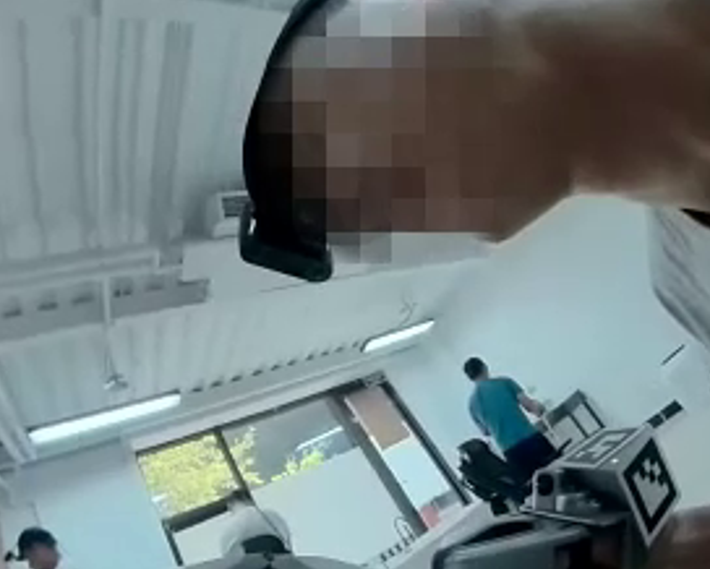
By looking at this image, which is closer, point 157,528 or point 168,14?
point 168,14

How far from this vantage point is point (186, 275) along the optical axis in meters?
2.146

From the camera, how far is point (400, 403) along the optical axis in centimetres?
527.7

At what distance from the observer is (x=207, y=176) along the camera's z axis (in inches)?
85.13

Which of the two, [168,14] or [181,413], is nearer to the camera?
[168,14]

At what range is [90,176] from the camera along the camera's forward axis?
67.07 inches

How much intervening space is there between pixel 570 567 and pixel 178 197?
7.641 ft

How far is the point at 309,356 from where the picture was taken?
4451 mm

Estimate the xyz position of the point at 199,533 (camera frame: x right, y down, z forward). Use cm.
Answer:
(-135.4, 232.5, 299.8)

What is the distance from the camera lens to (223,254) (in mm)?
2222

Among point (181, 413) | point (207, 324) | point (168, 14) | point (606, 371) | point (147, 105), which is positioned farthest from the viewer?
point (606, 371)

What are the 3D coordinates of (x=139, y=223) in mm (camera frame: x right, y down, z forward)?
(-1218, -391, 2057)

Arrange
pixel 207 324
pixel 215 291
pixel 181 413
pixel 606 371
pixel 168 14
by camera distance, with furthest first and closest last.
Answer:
pixel 606 371 > pixel 181 413 > pixel 207 324 > pixel 215 291 > pixel 168 14

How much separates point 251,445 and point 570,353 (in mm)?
3634

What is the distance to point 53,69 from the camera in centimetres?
129.9

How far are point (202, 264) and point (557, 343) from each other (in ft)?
12.716

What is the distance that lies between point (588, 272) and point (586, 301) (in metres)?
0.295

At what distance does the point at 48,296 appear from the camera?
1.937 metres

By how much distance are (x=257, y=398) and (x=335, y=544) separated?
5.816 ft

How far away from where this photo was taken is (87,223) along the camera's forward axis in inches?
72.32

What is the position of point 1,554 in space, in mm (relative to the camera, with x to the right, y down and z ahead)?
(-2573, 2022, 1743)

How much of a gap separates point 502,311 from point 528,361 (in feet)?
2.110
